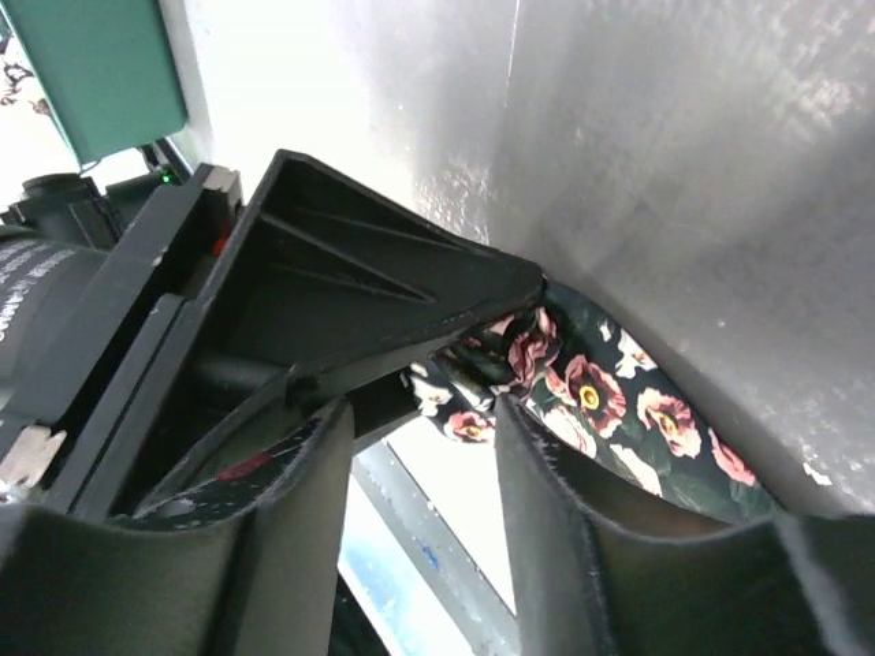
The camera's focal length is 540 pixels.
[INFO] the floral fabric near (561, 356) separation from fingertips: 42 millimeters
